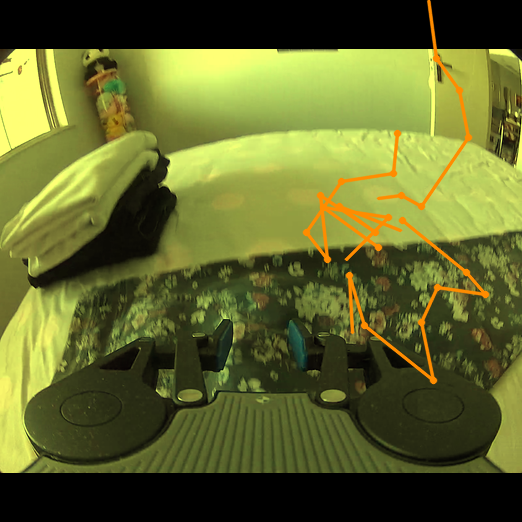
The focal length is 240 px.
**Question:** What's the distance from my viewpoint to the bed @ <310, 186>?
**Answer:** 0.49 m.

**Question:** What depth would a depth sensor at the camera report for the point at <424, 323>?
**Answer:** 0.21 m.

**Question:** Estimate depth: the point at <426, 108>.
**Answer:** 1.27 m.

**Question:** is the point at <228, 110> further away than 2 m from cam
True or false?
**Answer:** False.

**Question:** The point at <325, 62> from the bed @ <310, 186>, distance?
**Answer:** 1.52 m.

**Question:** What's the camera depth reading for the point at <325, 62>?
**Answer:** 1.22 m.

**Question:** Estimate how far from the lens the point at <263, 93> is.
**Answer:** 1.42 m.

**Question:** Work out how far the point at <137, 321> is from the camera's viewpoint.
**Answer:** 0.24 m.

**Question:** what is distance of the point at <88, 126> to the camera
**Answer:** 1.23 m.

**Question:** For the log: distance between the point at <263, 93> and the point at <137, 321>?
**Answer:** 1.76 m.

